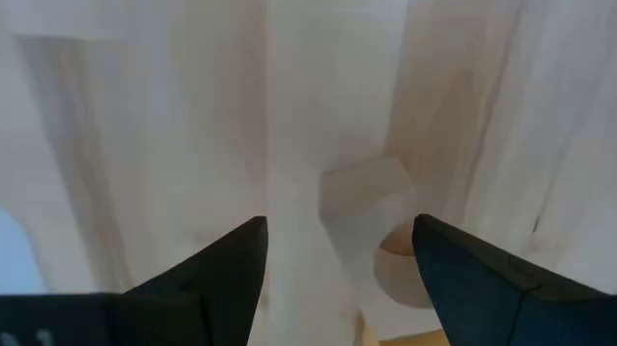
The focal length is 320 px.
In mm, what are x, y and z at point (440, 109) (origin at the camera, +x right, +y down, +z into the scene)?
(47, -22, 111)

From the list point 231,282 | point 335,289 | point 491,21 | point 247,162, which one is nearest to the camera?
point 231,282

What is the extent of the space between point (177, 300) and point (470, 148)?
0.109 meters

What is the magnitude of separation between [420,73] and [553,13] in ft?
0.138

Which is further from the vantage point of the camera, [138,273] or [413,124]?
[138,273]

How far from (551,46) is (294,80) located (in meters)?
0.084

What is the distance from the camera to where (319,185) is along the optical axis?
127 mm

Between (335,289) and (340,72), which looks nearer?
(340,72)

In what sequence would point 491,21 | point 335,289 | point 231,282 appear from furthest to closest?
point 335,289
point 491,21
point 231,282

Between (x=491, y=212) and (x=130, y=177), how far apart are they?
0.150m

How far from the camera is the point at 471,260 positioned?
0.072 meters

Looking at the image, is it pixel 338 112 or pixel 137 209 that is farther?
pixel 137 209

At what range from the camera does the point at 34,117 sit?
0.391 feet

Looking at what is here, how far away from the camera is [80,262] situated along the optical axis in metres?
0.152

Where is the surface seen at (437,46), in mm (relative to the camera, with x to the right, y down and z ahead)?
(42, -41, 102)

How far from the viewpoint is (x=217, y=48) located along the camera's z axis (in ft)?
0.346

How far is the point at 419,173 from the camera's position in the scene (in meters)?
0.123

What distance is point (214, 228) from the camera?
0.139 metres

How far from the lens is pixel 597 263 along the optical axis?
13.9 centimetres

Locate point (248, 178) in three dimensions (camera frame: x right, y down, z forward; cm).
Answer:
(-2.4, 0.2, 12.7)

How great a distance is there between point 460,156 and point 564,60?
0.144 ft

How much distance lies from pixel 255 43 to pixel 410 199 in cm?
7.8

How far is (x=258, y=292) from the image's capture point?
0.094 meters
